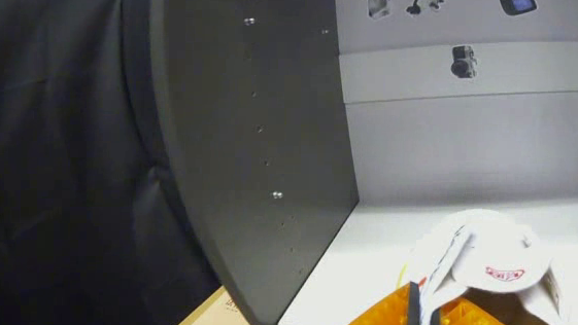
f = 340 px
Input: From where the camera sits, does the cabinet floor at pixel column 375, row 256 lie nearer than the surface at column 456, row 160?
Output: Yes
